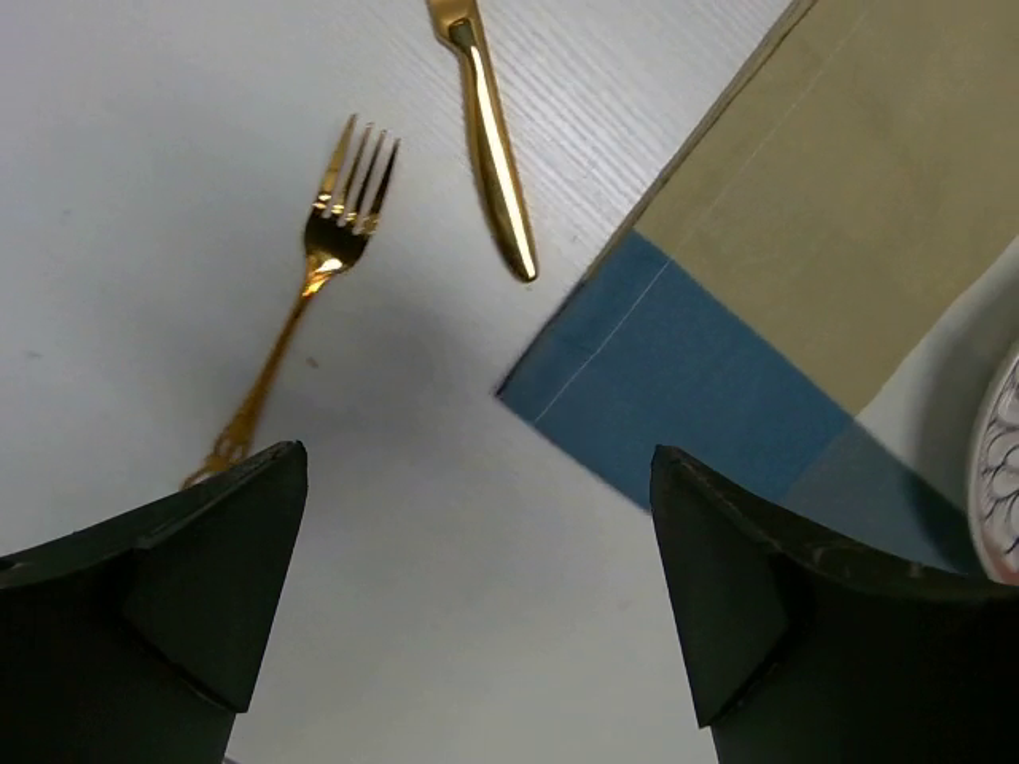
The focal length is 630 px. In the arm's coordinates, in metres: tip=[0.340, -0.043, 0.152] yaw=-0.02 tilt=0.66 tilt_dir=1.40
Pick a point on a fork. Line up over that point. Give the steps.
Fork: pixel (303, 303)
Spot straight below the gripper: (452, 356)
Gap right in the image ≈ -0.064 m
Gap up in the image ≈ 0.024 m
Image right, in the arm's axes = (cos(yaw), sin(yaw)) = (cos(-0.02), sin(-0.02)) = (1.000, -0.020)
Image up, in the arm's axes = (-sin(yaw), cos(yaw)) = (0.020, 1.000)
Move = gap right * image right + gap up * image up = -0.064 * (1.000, -0.020) + 0.024 * (0.020, 1.000) = (-0.064, 0.025) m
Goal = tip + move = (0.340, -0.043) + (-0.064, 0.025) = (0.276, -0.018) m
Distance to move = sqrt((-0.064)^2 + 0.025^2) = 0.069 m
Lined up already (within 0.02 m)? 0.069 >= 0.02, so no
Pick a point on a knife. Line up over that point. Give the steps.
Knife: pixel (494, 152)
Spot straight below the gripper: (452, 356)
Gap right in the image ≈ 0.018 m
Gap up in the image ≈ 0.086 m
Image right, in the arm's axes = (cos(yaw), sin(yaw)) = (cos(-0.02), sin(-0.02)) = (1.000, -0.020)
Image up, in the arm's axes = (-sin(yaw), cos(yaw)) = (0.020, 1.000)
Move = gap right * image right + gap up * image up = 0.018 * (1.000, -0.020) + 0.086 * (0.020, 1.000) = (0.020, 0.086) m
Goal = tip + move = (0.340, -0.043) + (0.020, 0.086) = (0.360, 0.043) m
Distance to move = sqrt(0.020^2 + 0.086^2) = 0.088 m
Lined up already (within 0.02 m)? 0.088 >= 0.02, so no
